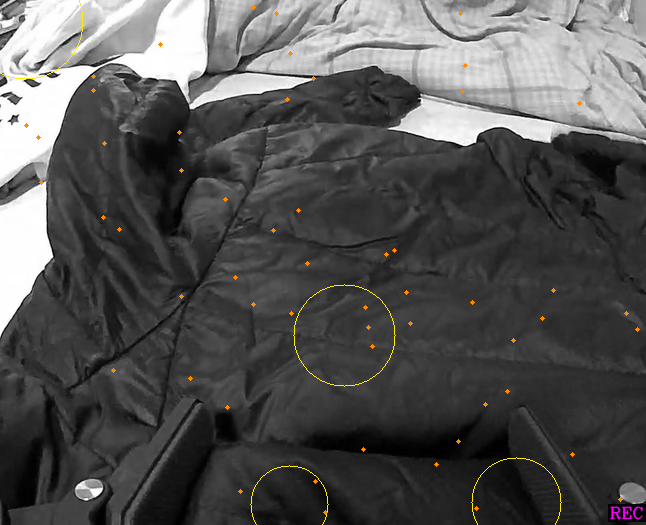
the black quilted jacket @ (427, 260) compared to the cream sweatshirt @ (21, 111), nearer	black quilted jacket
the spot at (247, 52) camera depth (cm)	58.0
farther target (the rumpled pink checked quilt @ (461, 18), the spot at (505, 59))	rumpled pink checked quilt @ (461, 18)
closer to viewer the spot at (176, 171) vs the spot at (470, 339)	spot at (470, 339)
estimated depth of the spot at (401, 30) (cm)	50.9
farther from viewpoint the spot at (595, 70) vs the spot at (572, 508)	spot at (595, 70)
